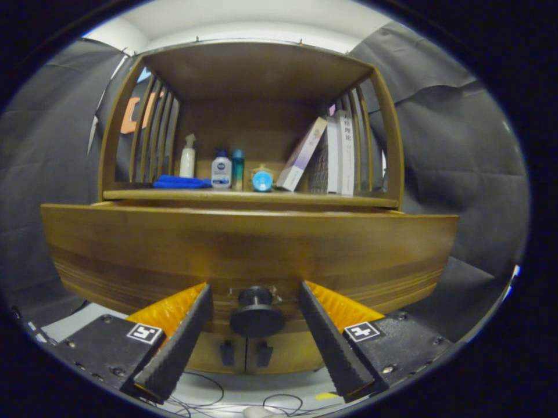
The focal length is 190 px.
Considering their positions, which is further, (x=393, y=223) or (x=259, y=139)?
(x=259, y=139)

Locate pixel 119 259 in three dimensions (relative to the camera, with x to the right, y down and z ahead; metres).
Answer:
(-0.146, 0.054, 0.120)

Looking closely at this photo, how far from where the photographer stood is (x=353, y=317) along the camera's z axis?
0.09m

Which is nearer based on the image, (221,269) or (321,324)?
(321,324)

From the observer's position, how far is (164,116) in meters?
0.44

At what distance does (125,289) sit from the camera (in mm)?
124

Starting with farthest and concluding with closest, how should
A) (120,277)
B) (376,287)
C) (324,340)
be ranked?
(376,287), (120,277), (324,340)

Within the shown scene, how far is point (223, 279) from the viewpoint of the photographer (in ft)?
0.46

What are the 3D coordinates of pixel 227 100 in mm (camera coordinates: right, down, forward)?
(-160, -427, 514)

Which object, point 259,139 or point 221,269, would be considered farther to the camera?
point 259,139

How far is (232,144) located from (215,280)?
51.1 centimetres

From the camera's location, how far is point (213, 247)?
13.4 cm

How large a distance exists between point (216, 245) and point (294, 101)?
0.63m

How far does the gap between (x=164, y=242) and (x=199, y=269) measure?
0.04 m

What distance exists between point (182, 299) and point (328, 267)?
0.12 m

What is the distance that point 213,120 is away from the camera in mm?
516

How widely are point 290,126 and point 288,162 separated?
0.15 m

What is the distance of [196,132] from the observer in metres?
0.51

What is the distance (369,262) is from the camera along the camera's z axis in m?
0.16

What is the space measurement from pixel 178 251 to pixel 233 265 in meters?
0.05

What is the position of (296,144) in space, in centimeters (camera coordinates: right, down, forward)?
(6.2, -23.9, 57.1)

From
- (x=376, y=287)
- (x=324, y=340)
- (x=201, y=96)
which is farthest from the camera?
(x=201, y=96)

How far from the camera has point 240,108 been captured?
52.6 centimetres
